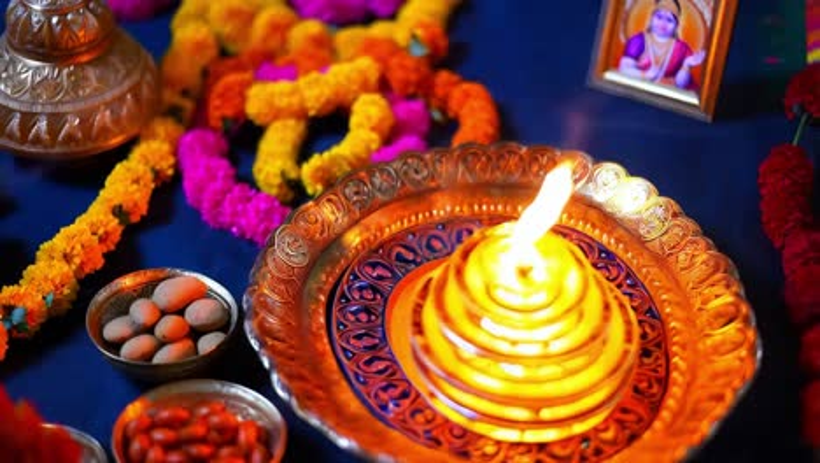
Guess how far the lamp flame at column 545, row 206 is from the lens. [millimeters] about 769 mm
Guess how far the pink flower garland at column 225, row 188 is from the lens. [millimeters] about 948 mm
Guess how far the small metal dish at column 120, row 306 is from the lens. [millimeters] about 864 mm
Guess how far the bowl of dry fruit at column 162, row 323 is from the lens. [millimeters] about 841 mm
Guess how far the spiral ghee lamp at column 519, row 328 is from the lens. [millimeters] about 750 mm
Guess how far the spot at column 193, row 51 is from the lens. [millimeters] about 1032 mm
